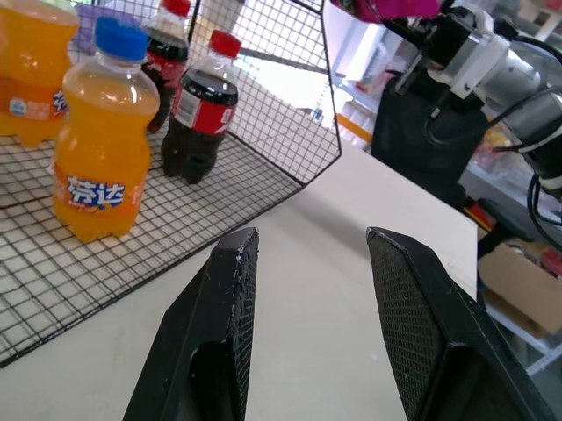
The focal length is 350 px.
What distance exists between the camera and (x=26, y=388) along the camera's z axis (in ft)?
0.58

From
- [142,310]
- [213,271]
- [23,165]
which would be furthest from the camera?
[23,165]

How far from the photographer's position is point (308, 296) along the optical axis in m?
0.32

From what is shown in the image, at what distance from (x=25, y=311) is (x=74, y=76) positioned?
0.14 m

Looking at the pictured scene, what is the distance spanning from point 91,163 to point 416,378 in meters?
0.23

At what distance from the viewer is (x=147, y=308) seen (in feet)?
0.79

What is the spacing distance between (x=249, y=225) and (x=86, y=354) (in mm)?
197

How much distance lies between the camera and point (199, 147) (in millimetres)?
347

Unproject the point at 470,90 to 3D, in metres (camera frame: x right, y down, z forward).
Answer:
(0.178, -0.116, 0.322)

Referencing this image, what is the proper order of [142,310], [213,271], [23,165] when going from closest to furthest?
[213,271] < [142,310] < [23,165]

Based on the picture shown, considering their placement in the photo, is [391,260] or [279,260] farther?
[279,260]

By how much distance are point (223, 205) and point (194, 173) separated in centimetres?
4.6

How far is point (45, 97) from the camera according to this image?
286mm

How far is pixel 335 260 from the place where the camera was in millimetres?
384

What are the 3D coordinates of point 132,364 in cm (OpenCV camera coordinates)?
(-9.0, 9.2, 20.6)

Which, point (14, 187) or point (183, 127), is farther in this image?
point (183, 127)

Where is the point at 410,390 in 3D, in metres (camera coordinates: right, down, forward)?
(0.027, 0.037, 0.071)

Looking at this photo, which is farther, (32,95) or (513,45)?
(513,45)

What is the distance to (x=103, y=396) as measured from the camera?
187 mm

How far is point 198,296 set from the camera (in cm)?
6.8

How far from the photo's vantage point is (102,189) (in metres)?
0.23

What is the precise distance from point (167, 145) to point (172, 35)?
119mm

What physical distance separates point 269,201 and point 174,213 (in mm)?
123
